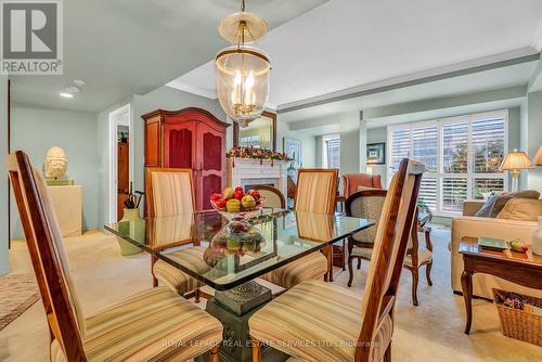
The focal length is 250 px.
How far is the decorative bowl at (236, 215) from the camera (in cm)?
152.5
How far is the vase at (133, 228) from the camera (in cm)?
162.7
